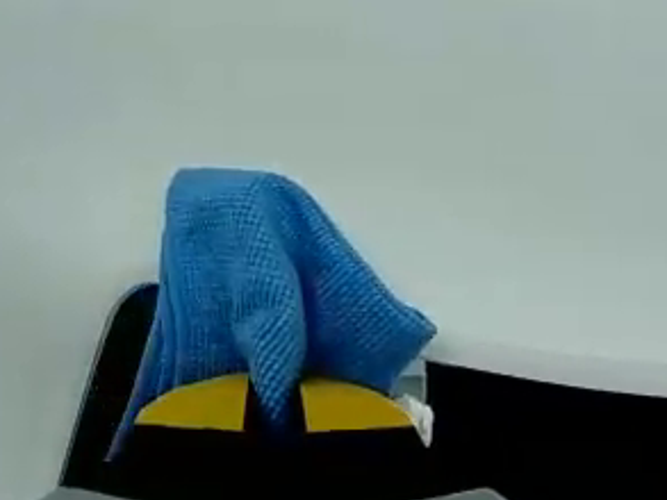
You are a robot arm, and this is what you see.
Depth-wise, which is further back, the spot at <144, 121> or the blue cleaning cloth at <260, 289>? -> the spot at <144, 121>
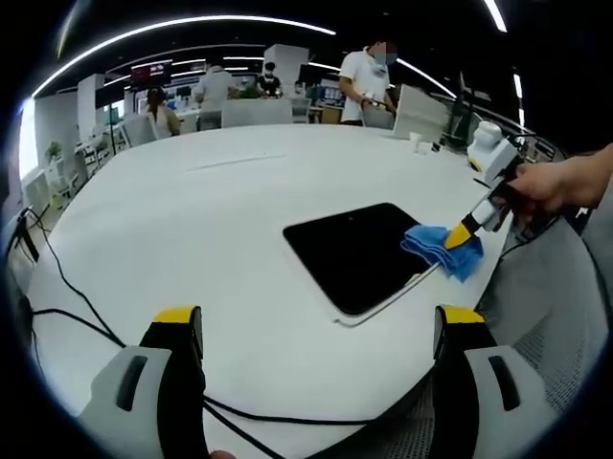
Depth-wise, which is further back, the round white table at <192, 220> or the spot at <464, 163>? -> the spot at <464, 163>
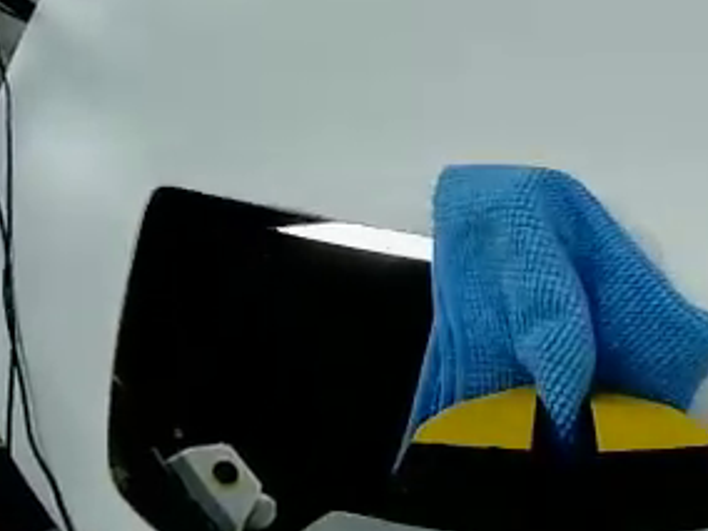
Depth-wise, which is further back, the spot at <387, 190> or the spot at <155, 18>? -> the spot at <155, 18>
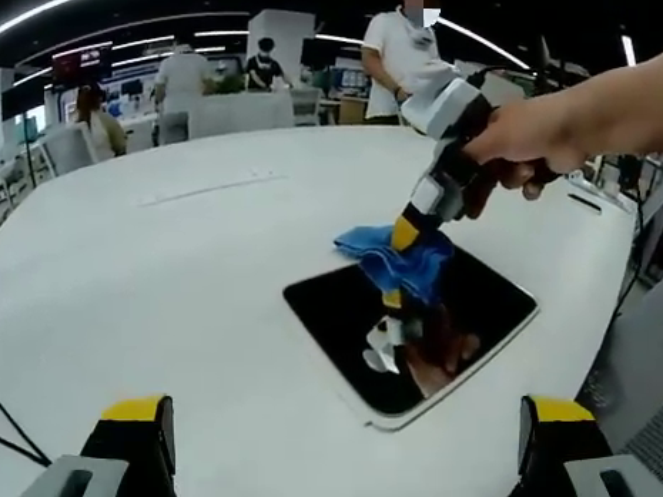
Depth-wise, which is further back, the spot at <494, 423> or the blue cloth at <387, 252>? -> the blue cloth at <387, 252>
